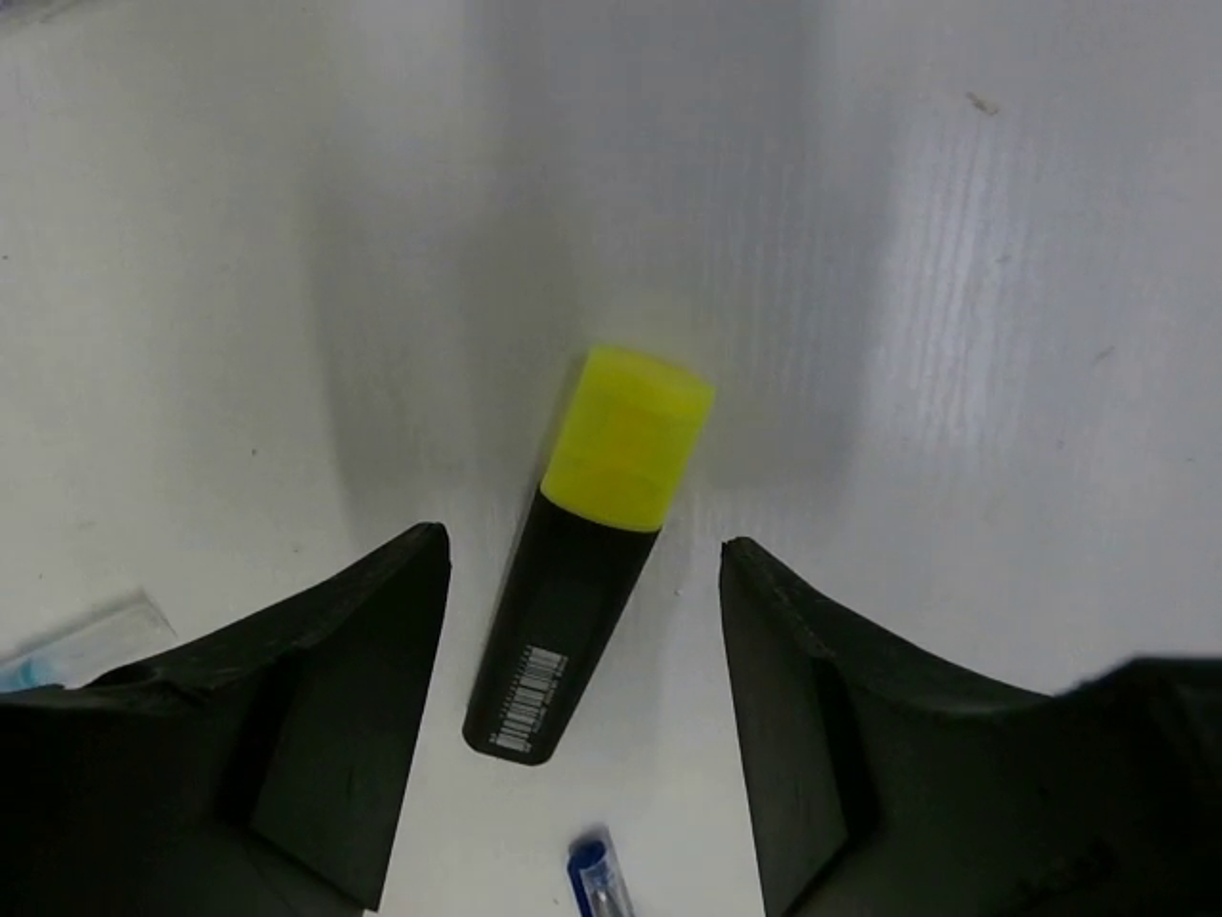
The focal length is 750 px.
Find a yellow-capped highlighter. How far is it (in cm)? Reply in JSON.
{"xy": [638, 409], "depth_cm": 14.6}
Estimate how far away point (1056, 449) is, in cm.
16.4
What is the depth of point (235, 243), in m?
0.146
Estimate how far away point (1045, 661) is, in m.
0.187
